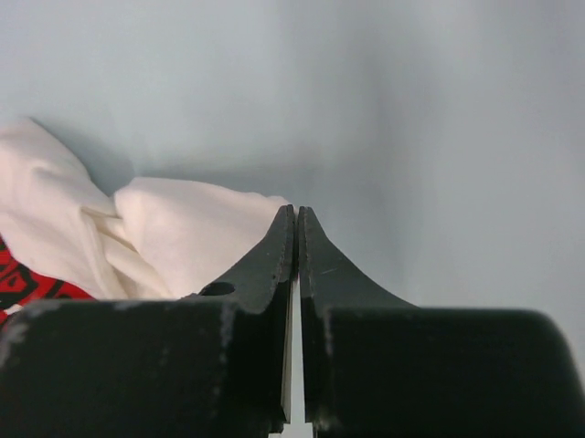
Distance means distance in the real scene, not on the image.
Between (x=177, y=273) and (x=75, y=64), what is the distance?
0.595ft

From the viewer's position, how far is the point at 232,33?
0.645 ft

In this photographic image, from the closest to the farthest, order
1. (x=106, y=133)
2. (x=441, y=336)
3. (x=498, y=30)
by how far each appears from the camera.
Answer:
1. (x=441, y=336)
2. (x=498, y=30)
3. (x=106, y=133)

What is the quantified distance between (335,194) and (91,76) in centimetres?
19.0

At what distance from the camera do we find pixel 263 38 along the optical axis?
0.190 m

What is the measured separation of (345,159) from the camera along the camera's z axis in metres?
0.181

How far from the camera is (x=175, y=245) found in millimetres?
175

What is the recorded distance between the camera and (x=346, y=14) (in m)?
0.172

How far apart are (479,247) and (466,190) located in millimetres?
27

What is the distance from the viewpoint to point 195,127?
0.215 m

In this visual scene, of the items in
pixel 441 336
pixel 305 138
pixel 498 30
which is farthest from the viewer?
pixel 305 138

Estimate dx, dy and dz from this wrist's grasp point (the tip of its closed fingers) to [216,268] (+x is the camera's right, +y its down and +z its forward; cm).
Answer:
(-3.8, 0.6, 2.4)

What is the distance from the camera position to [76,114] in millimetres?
253

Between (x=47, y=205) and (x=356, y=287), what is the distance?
0.607 ft

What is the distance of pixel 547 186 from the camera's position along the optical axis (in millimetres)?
149

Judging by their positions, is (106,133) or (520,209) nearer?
(520,209)

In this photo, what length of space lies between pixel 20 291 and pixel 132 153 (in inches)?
4.10

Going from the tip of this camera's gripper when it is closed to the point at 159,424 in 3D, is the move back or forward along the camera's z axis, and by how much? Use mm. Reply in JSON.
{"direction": "back", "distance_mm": 114}

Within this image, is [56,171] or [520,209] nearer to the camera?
[520,209]

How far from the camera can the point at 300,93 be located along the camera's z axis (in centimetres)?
18.6

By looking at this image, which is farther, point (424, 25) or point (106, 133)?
point (106, 133)

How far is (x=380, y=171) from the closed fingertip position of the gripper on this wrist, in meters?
0.064

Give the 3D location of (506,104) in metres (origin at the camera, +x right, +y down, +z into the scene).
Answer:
(0.089, -0.050, 0.150)

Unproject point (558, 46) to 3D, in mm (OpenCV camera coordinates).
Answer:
(105, -70, 142)

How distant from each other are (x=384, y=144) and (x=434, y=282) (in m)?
0.071

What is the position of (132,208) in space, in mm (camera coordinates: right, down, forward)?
(-86, -7, 186)

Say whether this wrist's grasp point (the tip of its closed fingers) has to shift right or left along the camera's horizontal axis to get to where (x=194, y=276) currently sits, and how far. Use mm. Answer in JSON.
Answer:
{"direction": "left", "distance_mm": 48}
